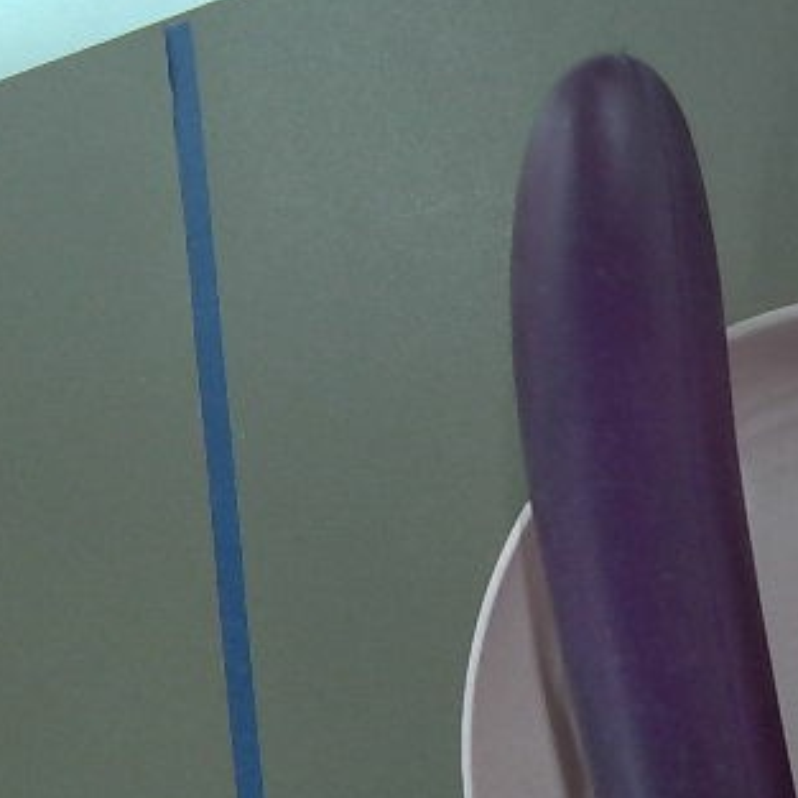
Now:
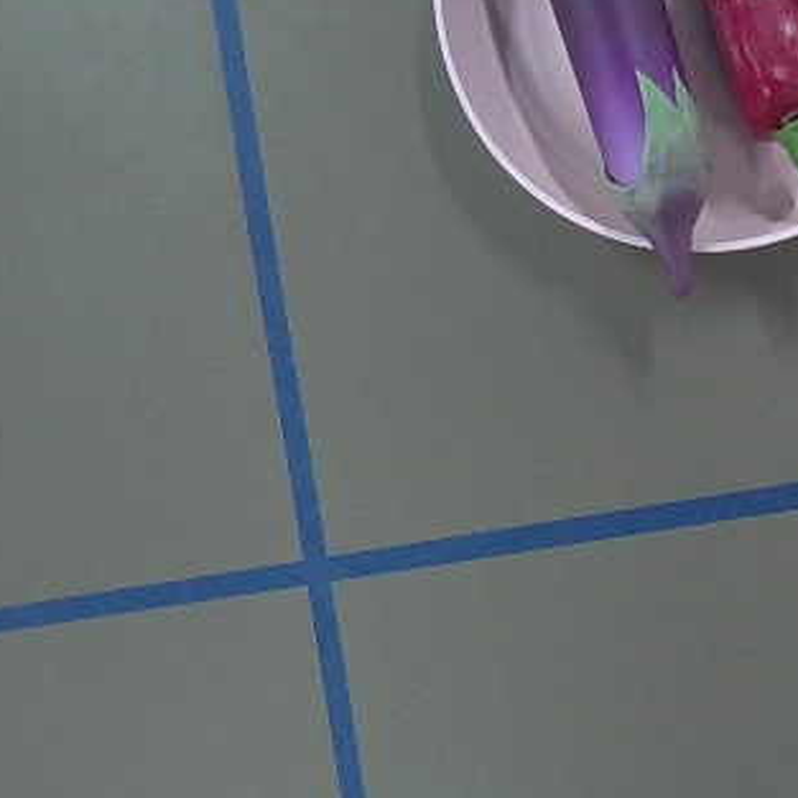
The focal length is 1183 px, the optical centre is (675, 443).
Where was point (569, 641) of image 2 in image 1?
out of view
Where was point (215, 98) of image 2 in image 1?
[220, 743]
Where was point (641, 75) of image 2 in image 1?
out of view
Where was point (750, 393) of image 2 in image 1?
out of view
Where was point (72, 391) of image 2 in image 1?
out of view
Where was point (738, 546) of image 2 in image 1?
out of view
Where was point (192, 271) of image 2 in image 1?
out of view
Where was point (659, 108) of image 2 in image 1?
out of view
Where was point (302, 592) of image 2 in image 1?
out of view
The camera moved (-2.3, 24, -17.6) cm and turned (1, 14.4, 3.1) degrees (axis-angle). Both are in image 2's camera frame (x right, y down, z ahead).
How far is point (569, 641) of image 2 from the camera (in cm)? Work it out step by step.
Match in image 1: out of view, so can't triangulate
Depth by eye ≈ 45.2 cm
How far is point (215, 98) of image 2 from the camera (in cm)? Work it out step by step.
Match in image 1: (220, 743)
Lens distortion: small
Without the rotation = (220, 743) rotated by (-1, -14.4, -3.1) degrees = (-149, 847)
Disparity in y = 847 - 98 = 749 px
Pixels from centre = 847 - 443 = 404 px
Depth = (focal length · move down - pixels from centre · move ahead) / disparity = (1183 · 24 - 404 · (-17.6)) / 749 = (28392 - (-7110.4)) / 749 = 35502.4 / 749 = 47.4 cm
